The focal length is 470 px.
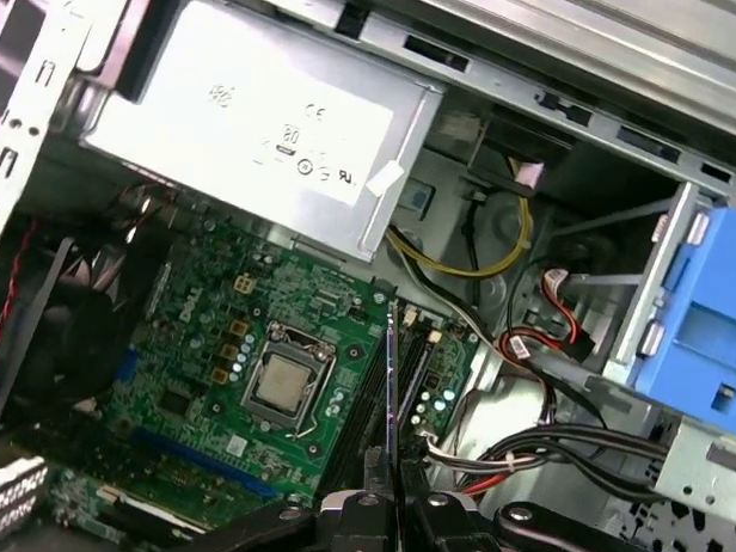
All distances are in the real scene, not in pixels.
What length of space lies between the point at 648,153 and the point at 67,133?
0.237m

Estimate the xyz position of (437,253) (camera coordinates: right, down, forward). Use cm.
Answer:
(5.1, -1.6, 34.7)

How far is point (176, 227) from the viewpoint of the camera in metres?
0.322

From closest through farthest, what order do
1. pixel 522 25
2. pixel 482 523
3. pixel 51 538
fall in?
pixel 482 523 < pixel 522 25 < pixel 51 538

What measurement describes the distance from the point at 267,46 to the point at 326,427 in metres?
0.247

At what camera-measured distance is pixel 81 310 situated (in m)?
0.228

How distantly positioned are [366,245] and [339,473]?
0.668 ft

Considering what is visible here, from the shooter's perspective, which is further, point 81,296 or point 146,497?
point 146,497

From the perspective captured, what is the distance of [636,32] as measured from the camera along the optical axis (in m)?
0.183

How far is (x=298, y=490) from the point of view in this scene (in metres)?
0.334

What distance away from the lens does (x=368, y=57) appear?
19.6 cm

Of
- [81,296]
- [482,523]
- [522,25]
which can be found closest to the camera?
[482,523]

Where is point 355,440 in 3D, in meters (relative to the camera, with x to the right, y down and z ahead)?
(-0.009, 0.115, 0.330)

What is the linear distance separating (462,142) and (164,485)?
284mm

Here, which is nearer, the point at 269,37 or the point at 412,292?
the point at 269,37

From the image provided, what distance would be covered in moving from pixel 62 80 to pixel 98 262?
0.283ft

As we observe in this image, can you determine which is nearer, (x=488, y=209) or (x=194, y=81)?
(x=194, y=81)

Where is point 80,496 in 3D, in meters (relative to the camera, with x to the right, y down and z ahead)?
(-0.207, 0.159, 0.334)

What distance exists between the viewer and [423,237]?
348 millimetres

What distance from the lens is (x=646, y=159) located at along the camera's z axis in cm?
18.8

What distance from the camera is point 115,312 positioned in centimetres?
26.0

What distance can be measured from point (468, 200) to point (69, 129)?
9.90 inches

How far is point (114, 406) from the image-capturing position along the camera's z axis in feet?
1.100
